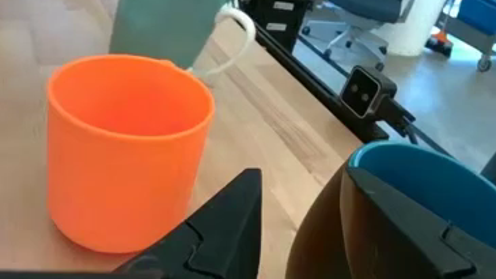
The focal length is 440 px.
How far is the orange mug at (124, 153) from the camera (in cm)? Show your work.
Actual size ≈ 7.7 cm
Endpoints: (48, 153), (201, 153)
Size in the image = 201 - 48 = 153 px
Distance = focal length * actual size / size in the image = 440 * 7.7 / 153 = 22.1 cm
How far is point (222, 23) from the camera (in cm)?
63.2
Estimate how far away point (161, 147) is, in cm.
21.3
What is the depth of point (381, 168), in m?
0.23
